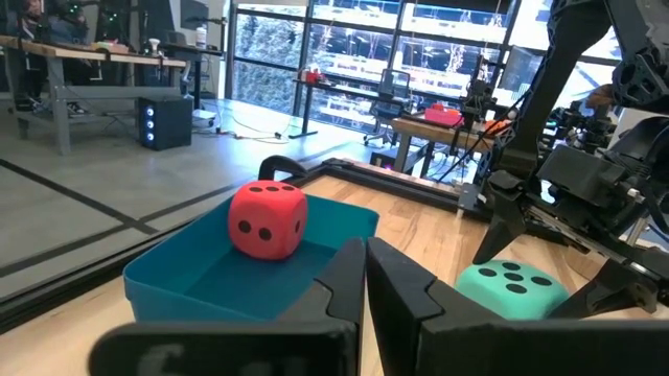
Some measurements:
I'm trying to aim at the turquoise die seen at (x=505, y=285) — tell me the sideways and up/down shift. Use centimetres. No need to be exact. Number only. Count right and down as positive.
[14, 13]
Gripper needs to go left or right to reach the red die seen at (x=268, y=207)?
left
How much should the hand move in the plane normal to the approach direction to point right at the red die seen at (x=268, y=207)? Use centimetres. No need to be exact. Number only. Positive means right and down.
[-9, 10]
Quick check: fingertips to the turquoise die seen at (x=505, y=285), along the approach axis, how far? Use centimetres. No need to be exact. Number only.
16
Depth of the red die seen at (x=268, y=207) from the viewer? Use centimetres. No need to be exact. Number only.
40
